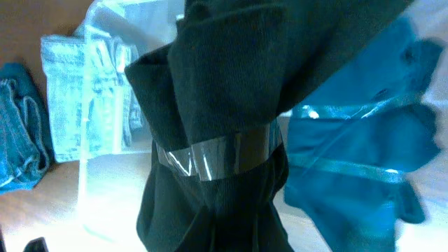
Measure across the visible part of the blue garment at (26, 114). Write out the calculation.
Real size ~ 26.2 cm
Endpoints: (26, 73), (26, 189)
Size in pixels = 189 - 73 = 116 px
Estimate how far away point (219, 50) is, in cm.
7.1
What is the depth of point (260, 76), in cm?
7.4
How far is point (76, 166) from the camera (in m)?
0.47
